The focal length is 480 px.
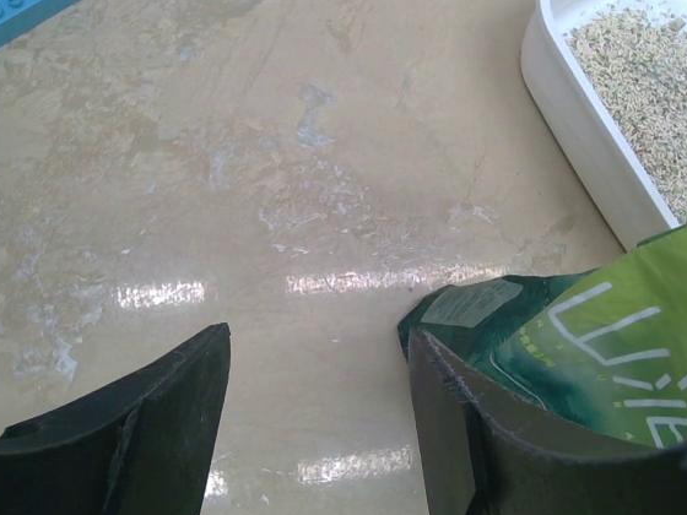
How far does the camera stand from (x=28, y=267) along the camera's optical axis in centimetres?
34.4

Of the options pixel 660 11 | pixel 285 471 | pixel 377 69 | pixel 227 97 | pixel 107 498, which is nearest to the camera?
pixel 107 498

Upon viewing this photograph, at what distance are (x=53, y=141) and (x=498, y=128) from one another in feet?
1.20

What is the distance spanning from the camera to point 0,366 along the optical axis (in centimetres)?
33.0

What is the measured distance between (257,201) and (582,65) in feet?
1.08

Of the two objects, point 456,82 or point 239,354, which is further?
point 456,82

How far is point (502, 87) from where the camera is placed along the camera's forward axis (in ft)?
1.42

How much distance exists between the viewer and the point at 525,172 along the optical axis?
0.42 m

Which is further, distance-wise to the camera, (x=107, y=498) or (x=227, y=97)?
(x=227, y=97)

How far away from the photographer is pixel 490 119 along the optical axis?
42.6 centimetres

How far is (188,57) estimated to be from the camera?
0.39 metres

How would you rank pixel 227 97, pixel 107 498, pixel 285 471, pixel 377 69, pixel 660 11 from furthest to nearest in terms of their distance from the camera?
pixel 660 11 > pixel 377 69 > pixel 227 97 > pixel 285 471 > pixel 107 498

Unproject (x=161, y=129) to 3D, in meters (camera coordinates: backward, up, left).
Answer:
(-0.377, 0.101, 0.144)

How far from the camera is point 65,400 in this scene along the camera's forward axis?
33.3cm

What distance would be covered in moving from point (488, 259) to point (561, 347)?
0.676 ft

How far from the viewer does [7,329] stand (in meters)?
0.34

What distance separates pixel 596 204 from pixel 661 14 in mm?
225

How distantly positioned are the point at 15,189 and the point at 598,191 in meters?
0.46

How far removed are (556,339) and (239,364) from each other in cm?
23.2

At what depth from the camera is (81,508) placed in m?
0.06

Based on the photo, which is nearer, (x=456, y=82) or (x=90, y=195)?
(x=90, y=195)

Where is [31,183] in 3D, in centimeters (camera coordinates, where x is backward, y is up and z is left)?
(-35.4, 5.5, 23.3)

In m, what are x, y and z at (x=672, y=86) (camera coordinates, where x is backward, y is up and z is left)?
(-0.443, 0.161, -0.310)
